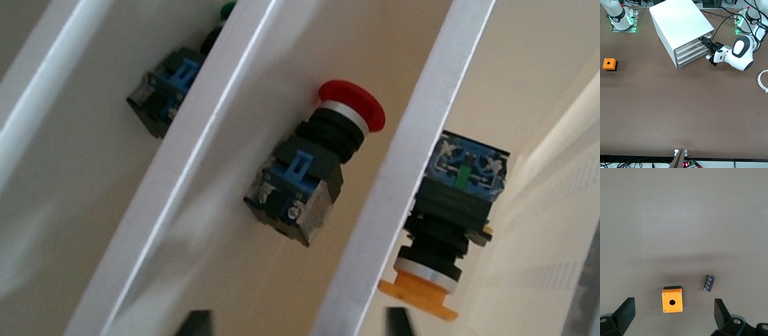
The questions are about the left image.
fingertip move to the drawer at column 445, row 41 - 5 cm right; 10 cm up; 1 cm back
fingertip approach offset of the button at column 440, row 234 - 5 cm
TCP correction for the button at column 440, row 234 - 6 cm right; 2 cm up
